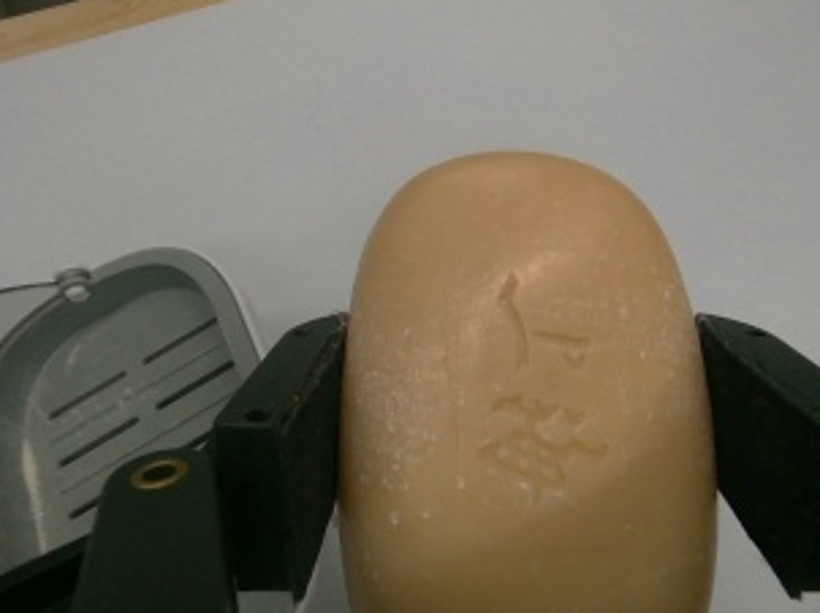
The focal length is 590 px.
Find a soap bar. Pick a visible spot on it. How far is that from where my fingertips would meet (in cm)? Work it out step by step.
Where the fingertips would meet: pixel (512, 356), depth ≈ 11.2 cm
Soap bar: pixel (528, 454), depth ≈ 7.3 cm
Ahead = object depth − fingertip depth = 7.3 − 11.2 = -3.9 cm
Right of the fingertips ≈ -0.2 cm
Down from the fingertips ≈ 1.0 cm
Total distance = √(ahead² + right² + down²) = √((-3.9)² + (-0.2)² + 1.0²) = 4.0 cm
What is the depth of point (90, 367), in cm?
17.7
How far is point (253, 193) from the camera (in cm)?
25.4
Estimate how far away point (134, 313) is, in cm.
18.1
